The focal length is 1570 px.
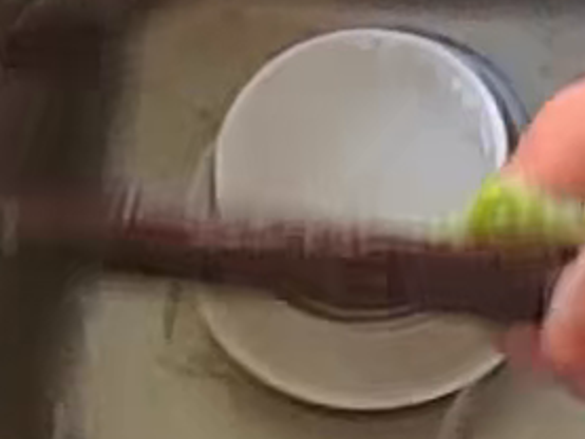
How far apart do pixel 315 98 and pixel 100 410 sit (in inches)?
5.98

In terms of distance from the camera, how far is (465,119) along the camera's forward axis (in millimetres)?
603

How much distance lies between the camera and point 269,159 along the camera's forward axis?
2.022ft

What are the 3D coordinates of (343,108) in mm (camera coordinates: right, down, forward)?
(20, -43, 612)

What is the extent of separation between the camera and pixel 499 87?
0.601 m

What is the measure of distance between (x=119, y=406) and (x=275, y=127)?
127mm

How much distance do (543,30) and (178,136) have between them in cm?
16.8

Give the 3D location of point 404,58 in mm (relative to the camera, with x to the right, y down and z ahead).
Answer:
(43, -63, 606)

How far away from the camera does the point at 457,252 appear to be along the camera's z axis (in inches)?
14.54

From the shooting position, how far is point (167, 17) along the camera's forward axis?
0.699 m

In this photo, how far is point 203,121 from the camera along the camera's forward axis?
2.280ft

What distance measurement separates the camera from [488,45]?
0.686 m

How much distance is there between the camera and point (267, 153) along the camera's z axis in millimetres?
616

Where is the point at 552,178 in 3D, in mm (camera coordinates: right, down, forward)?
(61, -10, 368)

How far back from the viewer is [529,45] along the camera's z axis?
0.689 metres

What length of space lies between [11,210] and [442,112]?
0.920 ft
